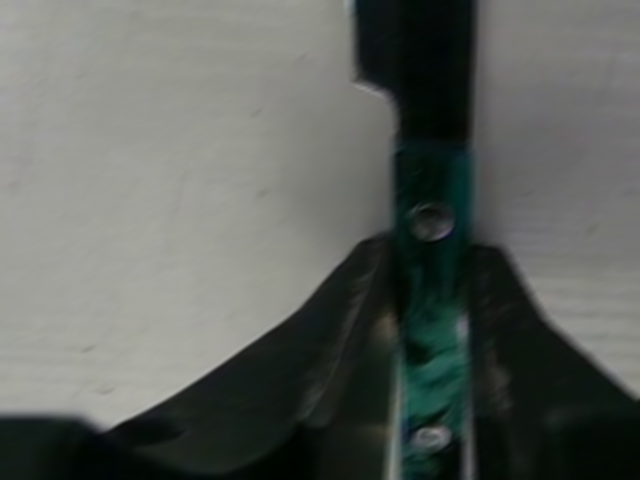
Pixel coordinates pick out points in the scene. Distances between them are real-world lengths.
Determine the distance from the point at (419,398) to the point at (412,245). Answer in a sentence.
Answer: The distance is about 2.5cm.
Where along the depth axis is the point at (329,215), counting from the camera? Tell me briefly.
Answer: 14.5cm, roughly.
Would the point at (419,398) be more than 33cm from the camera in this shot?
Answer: No.
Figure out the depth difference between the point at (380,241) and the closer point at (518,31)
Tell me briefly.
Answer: 2.1cm behind.
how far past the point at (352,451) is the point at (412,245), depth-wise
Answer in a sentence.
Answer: The point at (412,245) is 4.5cm farther back.
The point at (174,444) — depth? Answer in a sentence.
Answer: I'd say 7.2cm.
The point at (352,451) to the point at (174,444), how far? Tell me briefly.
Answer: About 2.6cm.
